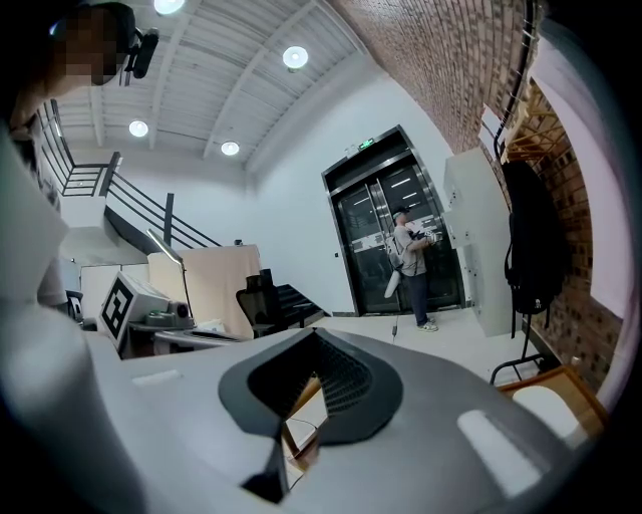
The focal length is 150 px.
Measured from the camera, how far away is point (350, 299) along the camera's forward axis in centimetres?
302.1

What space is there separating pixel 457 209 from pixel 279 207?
13.217 ft

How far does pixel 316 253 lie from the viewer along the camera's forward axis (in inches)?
137.11

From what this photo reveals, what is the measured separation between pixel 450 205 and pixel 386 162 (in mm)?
1368

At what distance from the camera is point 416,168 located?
2.20 m

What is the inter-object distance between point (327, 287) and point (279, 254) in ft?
5.87

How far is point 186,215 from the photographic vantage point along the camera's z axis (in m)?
3.29

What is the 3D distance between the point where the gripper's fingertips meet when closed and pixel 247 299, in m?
1.51

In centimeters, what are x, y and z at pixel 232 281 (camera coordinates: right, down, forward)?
(-145.8, 46.8, 231.5)

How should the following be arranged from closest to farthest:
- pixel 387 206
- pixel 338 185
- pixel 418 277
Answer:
pixel 418 277 → pixel 387 206 → pixel 338 185

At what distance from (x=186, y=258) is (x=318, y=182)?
3033 mm

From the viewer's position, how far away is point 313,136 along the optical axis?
10.686 feet

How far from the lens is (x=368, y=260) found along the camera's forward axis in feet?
9.45

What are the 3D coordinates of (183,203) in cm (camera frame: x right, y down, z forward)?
(-382.3, -141.6, 328.6)

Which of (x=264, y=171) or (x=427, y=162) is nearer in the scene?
(x=427, y=162)

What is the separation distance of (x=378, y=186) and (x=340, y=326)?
280.2 cm

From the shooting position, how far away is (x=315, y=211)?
3417mm

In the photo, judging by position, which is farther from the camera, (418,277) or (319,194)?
(319,194)

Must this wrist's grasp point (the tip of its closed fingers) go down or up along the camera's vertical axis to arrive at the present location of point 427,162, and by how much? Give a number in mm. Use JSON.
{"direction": "up", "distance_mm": 1543}

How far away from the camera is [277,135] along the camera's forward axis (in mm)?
3960

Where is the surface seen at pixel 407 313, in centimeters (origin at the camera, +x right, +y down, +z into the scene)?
(154.4, 104.8, 232.4)

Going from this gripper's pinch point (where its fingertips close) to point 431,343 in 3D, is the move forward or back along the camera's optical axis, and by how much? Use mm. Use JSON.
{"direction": "forward", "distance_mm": 1218}

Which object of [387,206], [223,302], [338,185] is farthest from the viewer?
[338,185]

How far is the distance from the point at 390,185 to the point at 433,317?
2380mm

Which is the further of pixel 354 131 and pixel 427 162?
pixel 354 131

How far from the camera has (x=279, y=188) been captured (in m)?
4.14

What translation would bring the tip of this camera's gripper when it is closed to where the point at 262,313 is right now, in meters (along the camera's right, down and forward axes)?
(-0.570, 0.556, 1.317)
